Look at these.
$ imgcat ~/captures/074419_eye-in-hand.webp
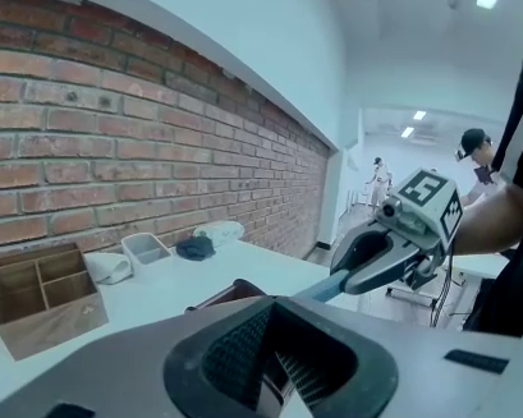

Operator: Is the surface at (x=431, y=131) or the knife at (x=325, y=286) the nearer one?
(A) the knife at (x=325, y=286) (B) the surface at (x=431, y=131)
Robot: A
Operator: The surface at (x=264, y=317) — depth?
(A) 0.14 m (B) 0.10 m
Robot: B
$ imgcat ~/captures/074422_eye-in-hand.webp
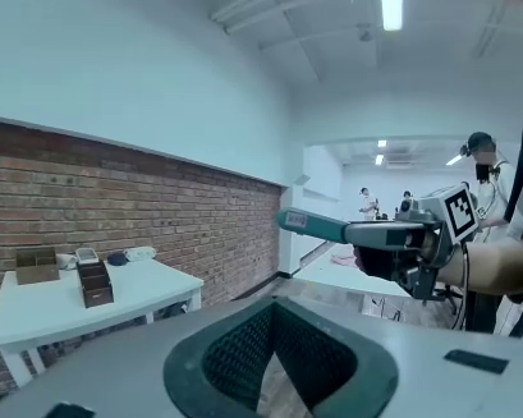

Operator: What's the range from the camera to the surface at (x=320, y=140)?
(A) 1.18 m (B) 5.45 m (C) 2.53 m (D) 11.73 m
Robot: C
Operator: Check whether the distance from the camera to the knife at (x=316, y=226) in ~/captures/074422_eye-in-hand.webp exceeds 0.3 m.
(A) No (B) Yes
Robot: A
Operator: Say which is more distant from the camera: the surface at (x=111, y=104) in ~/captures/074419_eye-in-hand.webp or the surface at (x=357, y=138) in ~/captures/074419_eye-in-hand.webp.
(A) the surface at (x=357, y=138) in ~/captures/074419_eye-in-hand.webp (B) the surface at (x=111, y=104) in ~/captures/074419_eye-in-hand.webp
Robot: A
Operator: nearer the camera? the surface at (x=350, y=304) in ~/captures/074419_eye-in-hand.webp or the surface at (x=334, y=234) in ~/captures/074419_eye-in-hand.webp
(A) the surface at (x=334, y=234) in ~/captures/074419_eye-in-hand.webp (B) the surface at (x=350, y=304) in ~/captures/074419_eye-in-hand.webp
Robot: B
